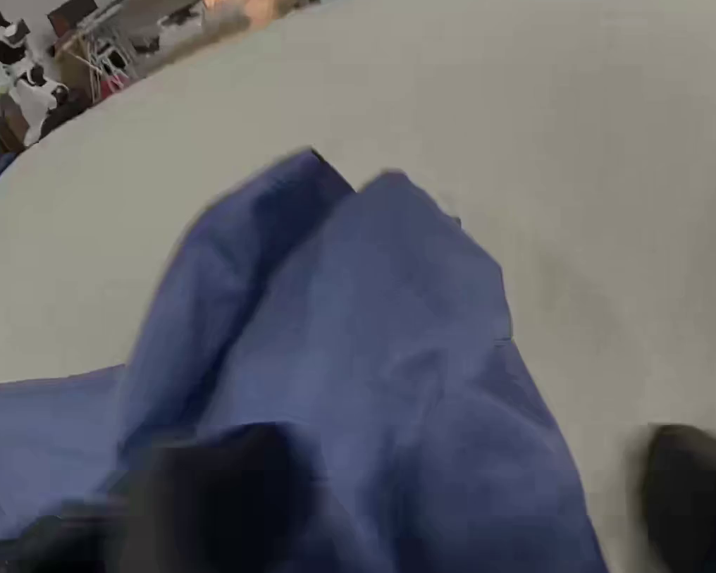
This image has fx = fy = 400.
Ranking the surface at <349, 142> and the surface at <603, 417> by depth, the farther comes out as the surface at <349, 142>.
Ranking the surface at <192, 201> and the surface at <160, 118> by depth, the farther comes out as the surface at <160, 118>.
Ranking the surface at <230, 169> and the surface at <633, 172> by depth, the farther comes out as the surface at <230, 169>.
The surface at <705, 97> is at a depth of 16.0 centimetres.
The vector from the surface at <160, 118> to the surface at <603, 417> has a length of 51.0 centimetres.
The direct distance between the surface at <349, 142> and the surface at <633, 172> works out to 16.6 centimetres.
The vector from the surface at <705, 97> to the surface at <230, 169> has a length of 32.6 centimetres.
